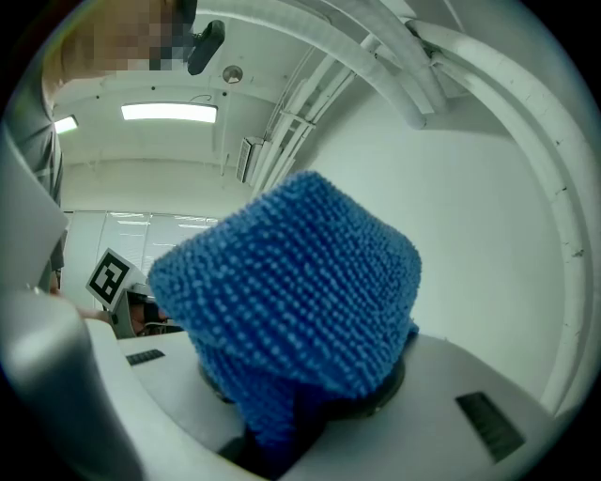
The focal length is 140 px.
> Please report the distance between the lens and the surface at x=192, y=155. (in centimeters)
209.1 centimetres.
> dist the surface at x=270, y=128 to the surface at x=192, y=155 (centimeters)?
175.7 centimetres.
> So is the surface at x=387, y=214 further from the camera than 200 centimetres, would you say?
No.
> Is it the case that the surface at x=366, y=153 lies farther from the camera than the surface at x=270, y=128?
No.
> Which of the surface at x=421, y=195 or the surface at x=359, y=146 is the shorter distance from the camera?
The surface at x=421, y=195.
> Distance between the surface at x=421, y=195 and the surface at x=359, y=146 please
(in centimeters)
73.8 centimetres.
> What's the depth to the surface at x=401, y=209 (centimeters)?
78.2 centimetres.
